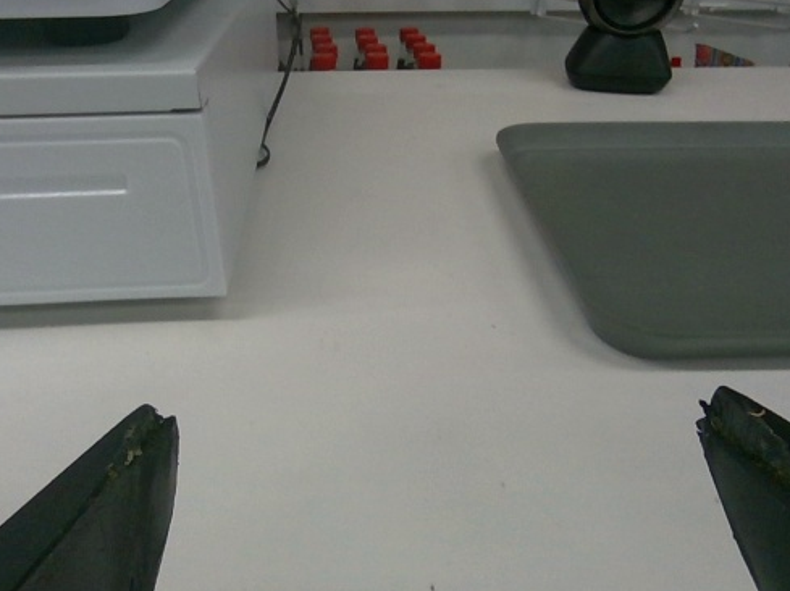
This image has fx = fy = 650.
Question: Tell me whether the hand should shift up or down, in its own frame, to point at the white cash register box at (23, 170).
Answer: down

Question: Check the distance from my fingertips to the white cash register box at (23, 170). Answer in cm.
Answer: 20.8 cm

